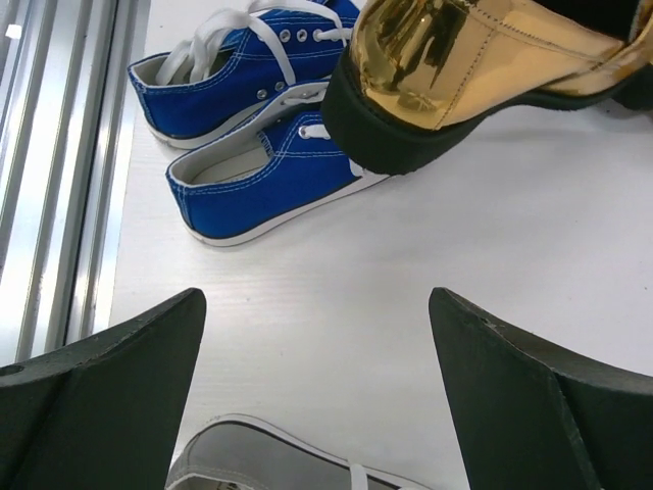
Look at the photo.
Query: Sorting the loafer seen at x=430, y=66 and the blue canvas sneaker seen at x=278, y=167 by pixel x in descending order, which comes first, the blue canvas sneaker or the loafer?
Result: The loafer.
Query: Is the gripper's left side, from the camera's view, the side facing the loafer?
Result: No.
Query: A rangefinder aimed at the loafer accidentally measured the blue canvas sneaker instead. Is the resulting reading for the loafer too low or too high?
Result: Too high.
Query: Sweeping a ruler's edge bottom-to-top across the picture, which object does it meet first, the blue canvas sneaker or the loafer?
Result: The blue canvas sneaker.
